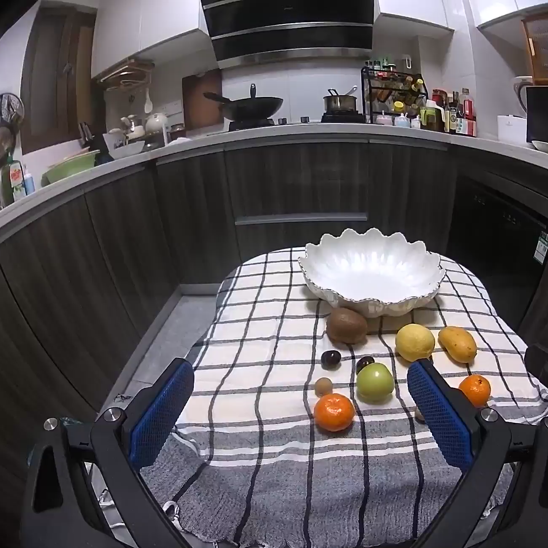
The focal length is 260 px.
Which one is more distant from the lens: the lemon or the checked cloth? The lemon
Which of the two, the green apple or the mango, is further from the camera? The mango
Of the two, the white scalloped bowl and the wok, which one is farther back? The wok
How far away from the viewer does the kiwi sit? No need to be exact. Spell it out. Thirty-seven centimetres
